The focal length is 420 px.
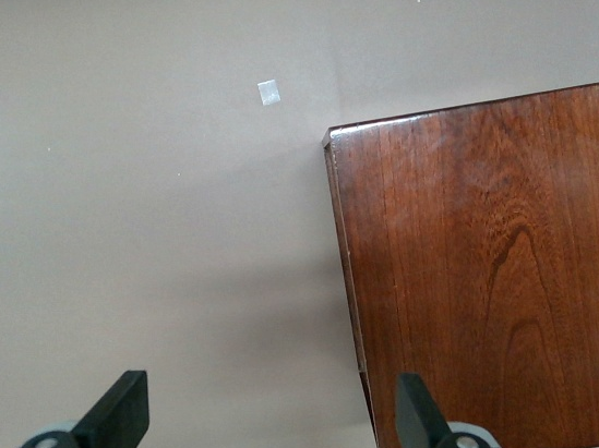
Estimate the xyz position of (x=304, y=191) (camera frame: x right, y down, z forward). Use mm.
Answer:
(7, -45, 578)

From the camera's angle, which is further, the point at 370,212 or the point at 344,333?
the point at 344,333

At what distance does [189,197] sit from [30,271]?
25.5 cm

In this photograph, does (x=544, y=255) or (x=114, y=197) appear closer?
(x=544, y=255)

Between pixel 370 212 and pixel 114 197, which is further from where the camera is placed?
pixel 114 197

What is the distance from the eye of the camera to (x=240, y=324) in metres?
0.605

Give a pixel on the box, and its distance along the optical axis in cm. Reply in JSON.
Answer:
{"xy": [493, 273], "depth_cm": 38.1}

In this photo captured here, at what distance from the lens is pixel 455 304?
386mm

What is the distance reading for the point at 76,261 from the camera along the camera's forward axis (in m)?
0.595

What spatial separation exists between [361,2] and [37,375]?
69.6 cm

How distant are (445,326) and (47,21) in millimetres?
610

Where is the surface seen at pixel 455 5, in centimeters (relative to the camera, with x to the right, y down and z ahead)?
(20.2, -28.2, 54.2)

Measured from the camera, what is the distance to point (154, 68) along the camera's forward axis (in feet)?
1.823

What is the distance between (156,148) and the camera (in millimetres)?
571

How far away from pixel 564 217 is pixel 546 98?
106 mm

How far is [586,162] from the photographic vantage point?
1.205ft

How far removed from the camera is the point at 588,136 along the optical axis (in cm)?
36.4

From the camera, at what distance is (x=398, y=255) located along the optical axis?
380mm
